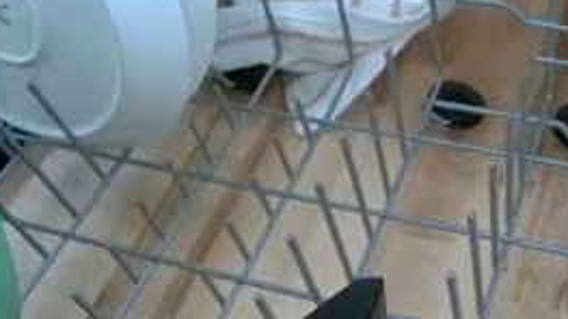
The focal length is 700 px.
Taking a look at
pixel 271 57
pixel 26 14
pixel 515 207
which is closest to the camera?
pixel 26 14

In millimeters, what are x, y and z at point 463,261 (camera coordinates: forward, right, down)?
(437, 116, 66)

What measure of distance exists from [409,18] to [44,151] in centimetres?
29.9

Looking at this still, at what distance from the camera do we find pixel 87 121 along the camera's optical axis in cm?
41.0

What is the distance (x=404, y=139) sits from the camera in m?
0.495

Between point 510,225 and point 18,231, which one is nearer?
point 510,225

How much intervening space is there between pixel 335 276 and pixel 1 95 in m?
0.218

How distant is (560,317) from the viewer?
0.394 metres

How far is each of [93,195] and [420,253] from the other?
0.223 metres

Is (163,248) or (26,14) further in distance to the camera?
(163,248)

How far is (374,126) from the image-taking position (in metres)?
0.410

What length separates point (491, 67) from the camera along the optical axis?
0.536 m

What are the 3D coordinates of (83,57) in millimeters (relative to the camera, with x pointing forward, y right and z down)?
(383, -98, -51)

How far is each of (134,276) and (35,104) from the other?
0.381ft

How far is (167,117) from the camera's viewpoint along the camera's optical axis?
40.2 cm

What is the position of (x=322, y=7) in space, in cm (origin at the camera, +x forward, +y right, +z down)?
(50.5, 3.0, -10.7)

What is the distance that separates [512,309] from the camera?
406 mm

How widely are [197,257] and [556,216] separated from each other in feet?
0.797

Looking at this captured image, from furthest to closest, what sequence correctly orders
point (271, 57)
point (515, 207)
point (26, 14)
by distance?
point (271, 57), point (515, 207), point (26, 14)

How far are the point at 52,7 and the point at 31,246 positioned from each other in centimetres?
20.7

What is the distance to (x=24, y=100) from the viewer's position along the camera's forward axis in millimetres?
416

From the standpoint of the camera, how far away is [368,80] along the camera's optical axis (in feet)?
1.656

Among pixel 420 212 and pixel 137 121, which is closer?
pixel 137 121
